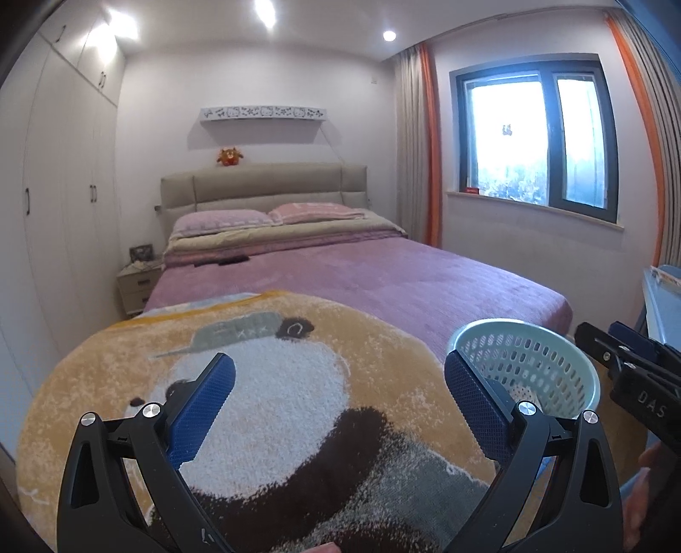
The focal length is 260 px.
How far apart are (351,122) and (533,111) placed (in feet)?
5.875

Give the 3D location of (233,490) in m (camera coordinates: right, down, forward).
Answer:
(-0.084, 0.164, 0.143)

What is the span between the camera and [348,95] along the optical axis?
2.253 metres

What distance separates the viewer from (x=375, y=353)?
31.2 cm

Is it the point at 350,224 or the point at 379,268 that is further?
the point at 350,224

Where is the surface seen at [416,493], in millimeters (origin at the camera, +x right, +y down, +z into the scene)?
(58, 162, 145)

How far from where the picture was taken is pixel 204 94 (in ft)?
5.431

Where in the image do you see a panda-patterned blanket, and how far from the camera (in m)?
(273,409), 0.231 m

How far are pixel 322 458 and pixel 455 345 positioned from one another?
260 mm

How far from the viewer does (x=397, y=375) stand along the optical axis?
10.79 inches

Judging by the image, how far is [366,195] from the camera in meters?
2.532

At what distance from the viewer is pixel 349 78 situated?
2.186 meters

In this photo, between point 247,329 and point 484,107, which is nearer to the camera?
point 247,329

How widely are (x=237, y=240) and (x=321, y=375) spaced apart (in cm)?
140.3

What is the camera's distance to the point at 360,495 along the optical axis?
14.8 cm

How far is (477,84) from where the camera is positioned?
166.4cm

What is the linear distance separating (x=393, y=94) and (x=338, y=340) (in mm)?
3160

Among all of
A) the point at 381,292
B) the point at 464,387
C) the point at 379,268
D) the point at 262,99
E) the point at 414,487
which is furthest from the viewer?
the point at 262,99
